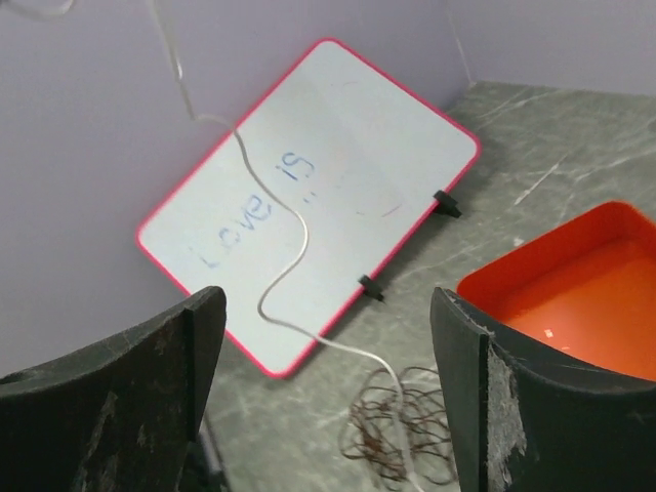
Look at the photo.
1. Lateral offset direction of the orange tray located at (600,289) relative to the TCP: left or right?
Options: right | left
right
2. What is the projected distance from the fingertips to the orange tray located at (600,289) along the approach direction?
Options: 7.8 cm | 1.8 cm | 16.2 cm | 3.7 cm
16.2 cm
